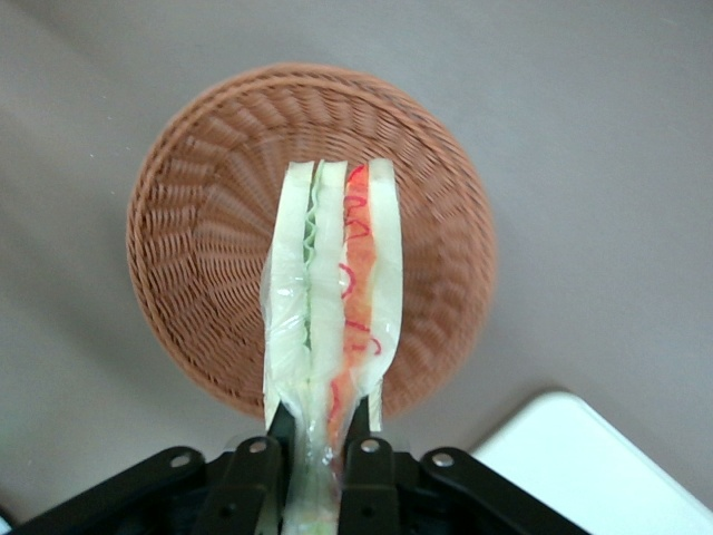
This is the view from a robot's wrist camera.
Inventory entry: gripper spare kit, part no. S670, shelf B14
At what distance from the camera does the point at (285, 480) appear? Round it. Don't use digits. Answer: Thirteen centimetres
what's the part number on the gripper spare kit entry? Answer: The part number is S670.
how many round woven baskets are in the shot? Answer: Just one
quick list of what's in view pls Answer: Wrapped sandwich, brown woven basket, black gripper, white object with a rounded corner, grey surface
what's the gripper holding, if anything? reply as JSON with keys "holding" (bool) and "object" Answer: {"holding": true, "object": "sandwich in clear wrap"}
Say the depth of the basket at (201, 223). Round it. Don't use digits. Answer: Thirty-eight centimetres
